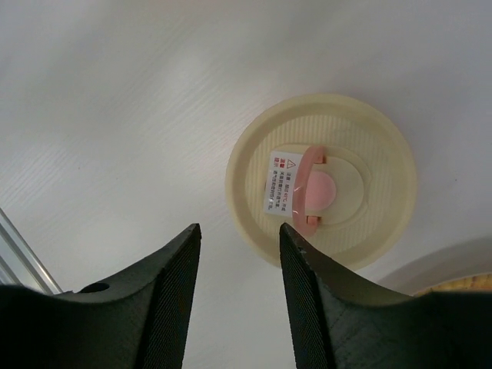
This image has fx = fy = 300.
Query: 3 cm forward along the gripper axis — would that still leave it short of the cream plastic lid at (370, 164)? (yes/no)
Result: Yes.
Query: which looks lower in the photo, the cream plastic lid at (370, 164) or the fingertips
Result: The fingertips.
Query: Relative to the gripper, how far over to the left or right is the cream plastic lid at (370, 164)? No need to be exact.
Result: Right by 8 cm.
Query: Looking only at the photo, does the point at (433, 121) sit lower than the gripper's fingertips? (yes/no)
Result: No.
